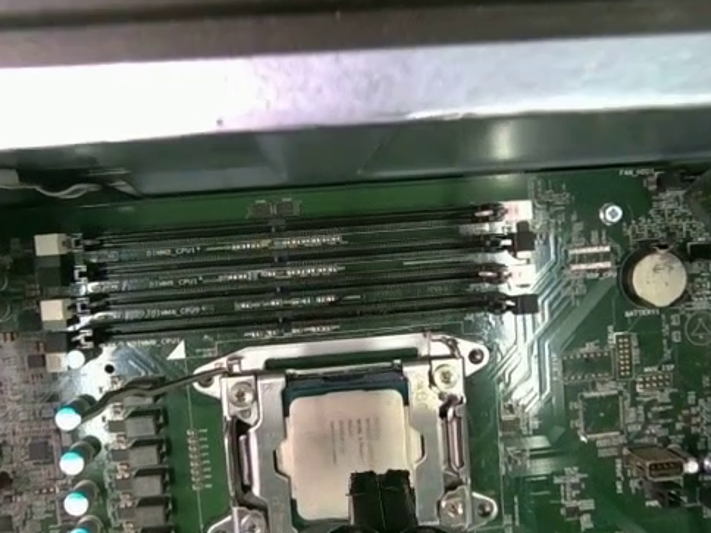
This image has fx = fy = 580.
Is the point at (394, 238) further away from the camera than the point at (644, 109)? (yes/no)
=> Yes
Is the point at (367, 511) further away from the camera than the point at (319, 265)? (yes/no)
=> No
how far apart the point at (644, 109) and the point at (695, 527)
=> 22.3 cm
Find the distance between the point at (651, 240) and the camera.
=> 21.3 cm
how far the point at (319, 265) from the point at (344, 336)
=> 2.6 cm
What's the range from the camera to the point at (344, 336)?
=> 20.2 cm
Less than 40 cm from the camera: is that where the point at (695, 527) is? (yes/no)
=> Yes
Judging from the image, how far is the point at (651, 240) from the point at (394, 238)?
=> 9.5 cm
